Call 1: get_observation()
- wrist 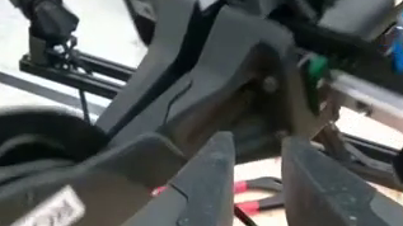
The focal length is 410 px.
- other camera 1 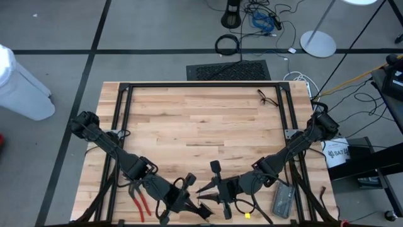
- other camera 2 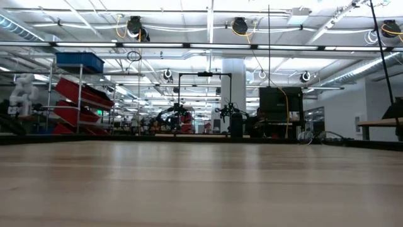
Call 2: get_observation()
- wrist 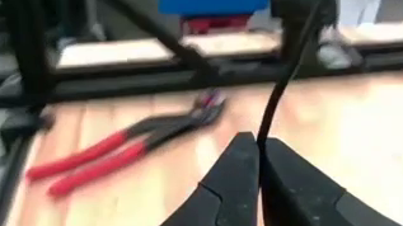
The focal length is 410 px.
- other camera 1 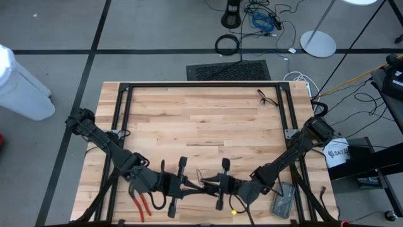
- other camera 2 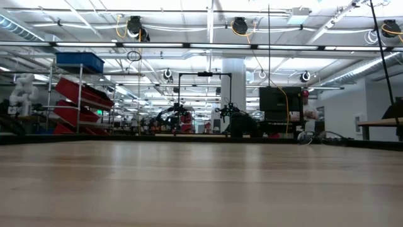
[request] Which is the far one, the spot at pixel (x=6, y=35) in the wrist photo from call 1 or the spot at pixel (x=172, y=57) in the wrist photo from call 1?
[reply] the spot at pixel (x=6, y=35) in the wrist photo from call 1
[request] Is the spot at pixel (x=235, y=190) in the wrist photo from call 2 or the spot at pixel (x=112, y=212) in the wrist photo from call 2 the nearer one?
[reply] the spot at pixel (x=235, y=190) in the wrist photo from call 2
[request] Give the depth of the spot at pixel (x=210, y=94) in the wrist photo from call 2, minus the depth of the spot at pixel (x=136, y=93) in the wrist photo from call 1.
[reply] 410 mm
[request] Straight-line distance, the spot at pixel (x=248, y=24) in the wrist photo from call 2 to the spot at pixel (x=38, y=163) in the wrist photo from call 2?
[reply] approx. 1919 mm
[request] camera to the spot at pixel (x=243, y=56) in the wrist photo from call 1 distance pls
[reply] approx. 117 mm
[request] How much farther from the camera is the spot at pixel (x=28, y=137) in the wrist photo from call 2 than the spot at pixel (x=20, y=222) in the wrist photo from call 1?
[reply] 385 mm
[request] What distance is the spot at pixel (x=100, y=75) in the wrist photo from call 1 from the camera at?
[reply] approx. 672 mm
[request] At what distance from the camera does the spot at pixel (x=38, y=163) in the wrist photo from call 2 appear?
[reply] approx. 447 mm
